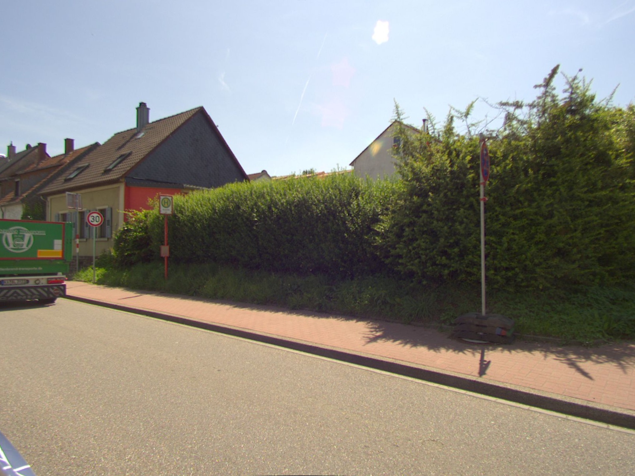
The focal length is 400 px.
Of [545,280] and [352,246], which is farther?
[352,246]

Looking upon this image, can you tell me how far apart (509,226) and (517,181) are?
77 centimetres

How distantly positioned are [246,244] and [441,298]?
572 centimetres

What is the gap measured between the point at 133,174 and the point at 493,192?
18.1 m

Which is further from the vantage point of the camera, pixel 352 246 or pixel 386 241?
pixel 352 246

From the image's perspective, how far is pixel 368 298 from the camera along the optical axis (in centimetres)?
764

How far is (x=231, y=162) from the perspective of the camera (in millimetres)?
25055

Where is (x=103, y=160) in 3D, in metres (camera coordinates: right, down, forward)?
(-13.43, -4.73, 24.30)

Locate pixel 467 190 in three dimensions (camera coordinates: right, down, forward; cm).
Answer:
(257, -79, 692)

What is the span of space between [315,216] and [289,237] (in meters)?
0.89

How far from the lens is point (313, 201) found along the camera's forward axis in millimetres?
9605

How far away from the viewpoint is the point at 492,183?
6.89 meters

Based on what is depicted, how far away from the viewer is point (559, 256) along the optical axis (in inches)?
274

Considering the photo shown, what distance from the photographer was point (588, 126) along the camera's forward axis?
22.0 feet

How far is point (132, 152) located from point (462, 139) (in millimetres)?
20532

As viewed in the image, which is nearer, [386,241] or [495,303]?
[495,303]

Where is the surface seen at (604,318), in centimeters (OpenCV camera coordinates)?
(425, 117, 604)

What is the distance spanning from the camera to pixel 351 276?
885cm

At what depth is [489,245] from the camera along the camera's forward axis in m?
6.87

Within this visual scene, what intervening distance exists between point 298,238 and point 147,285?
607 centimetres

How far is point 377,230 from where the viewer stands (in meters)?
8.47
